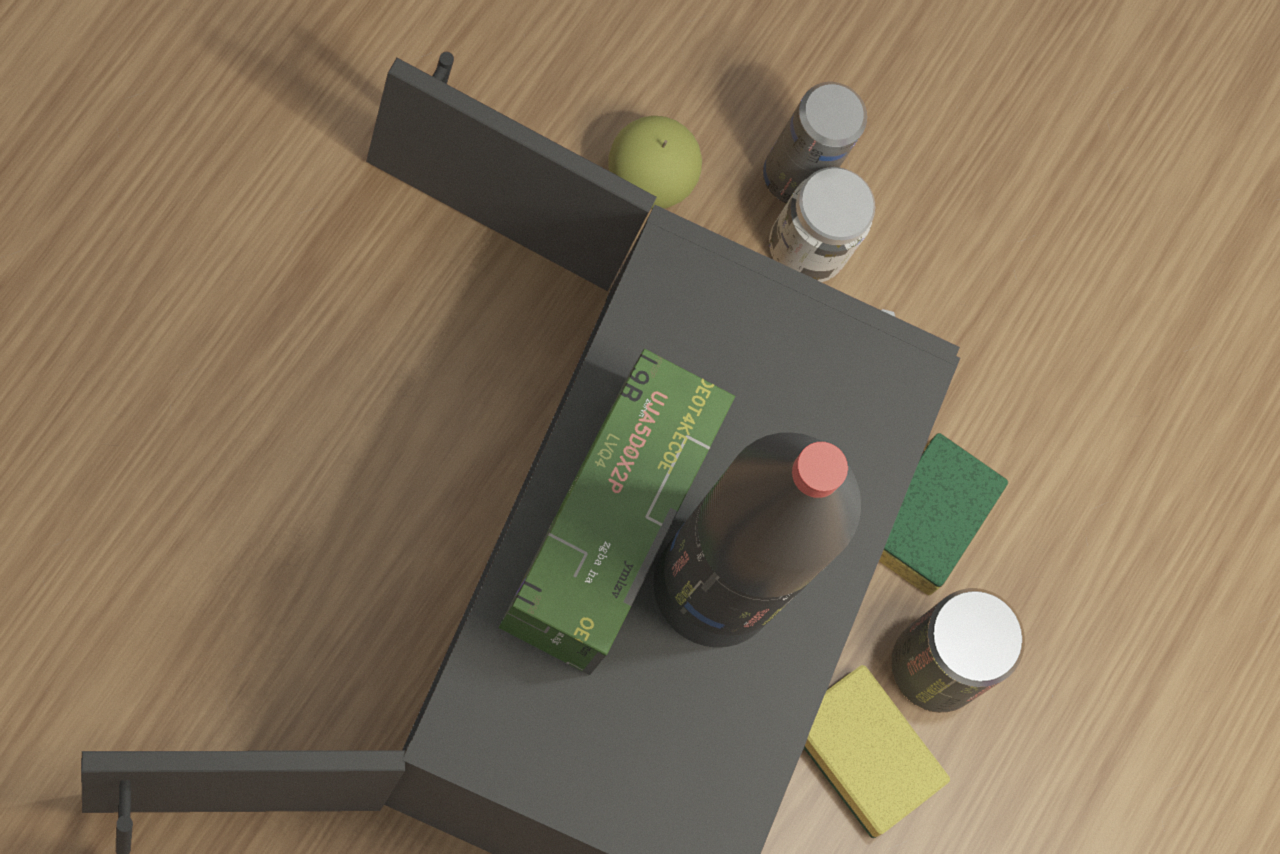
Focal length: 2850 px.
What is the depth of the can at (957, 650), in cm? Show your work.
Real span ≈ 7.1 cm
Edge pixels: (930, 609), (984, 691)
Span in the image = √((984 − 930)² + (691 − 609)²) = 98 px
Depth = focal length × real span / span in the image = 2850 × 7.1 / 98 = 206.5 cm
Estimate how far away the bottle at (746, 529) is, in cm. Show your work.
Real span ≈ 8.5 cm
Edge pixels: (709, 492), (804, 587)
Span in the image = √((804 − 709)² + (587 − 492)²) = 134 px
Depth = focal length × real span / span in the image = 2850 × 8.5 / 134 = 180.8 cm
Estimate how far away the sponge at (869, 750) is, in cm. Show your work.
Real span ≈ 7.5 cm
Edge pixels: (829, 781), (907, 722)
Span in the image = √((907 − 829)² + (781 − 722)²) = 98 px
Depth = focal length × real span / span in the image = 2850 × 7.5 / 98 = 218.1 cm
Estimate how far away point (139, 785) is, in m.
1.929
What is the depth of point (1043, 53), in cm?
235.2
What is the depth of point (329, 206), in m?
2.202
